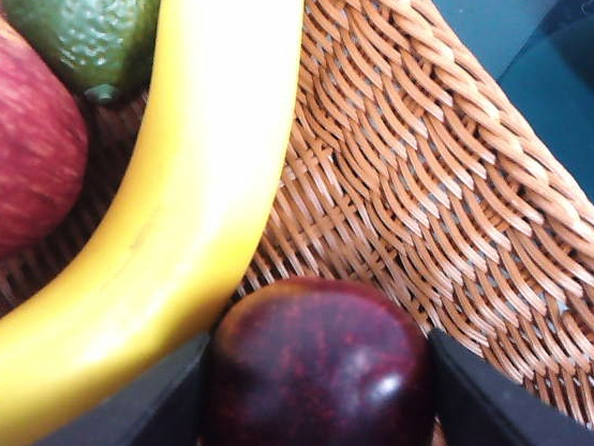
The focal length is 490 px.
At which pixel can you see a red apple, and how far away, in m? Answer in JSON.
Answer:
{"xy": [18, 147], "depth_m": 0.123}

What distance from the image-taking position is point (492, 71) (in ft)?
0.665

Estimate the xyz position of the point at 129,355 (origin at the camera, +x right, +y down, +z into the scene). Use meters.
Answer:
(-0.039, 0.031, 0.115)

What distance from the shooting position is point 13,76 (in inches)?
4.76

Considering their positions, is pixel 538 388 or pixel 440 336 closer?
pixel 440 336

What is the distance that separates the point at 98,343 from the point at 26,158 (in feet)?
0.164

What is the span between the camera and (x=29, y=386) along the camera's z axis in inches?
4.32

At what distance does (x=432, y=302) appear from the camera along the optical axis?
0.547 feet

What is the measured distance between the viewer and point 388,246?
0.569ft

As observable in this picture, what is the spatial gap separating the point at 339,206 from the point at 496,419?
106mm

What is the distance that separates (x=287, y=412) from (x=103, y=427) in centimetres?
3.4

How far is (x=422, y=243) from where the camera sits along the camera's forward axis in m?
0.160

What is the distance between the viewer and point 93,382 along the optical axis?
0.113 metres

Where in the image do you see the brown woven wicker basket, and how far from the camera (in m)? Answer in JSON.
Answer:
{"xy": [474, 217], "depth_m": 0.139}

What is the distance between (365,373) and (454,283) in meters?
0.070

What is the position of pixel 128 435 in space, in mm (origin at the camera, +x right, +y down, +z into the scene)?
(-27, 34, 80)

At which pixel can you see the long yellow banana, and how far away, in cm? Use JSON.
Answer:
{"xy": [186, 207], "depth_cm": 12.2}

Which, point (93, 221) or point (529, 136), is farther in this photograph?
point (93, 221)

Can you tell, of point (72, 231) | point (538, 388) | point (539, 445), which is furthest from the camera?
point (72, 231)

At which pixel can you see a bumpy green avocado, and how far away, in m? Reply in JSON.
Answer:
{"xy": [83, 25], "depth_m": 0.142}

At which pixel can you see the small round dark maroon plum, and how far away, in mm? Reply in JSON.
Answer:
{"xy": [318, 382], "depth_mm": 96}

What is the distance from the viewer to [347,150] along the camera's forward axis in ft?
0.570
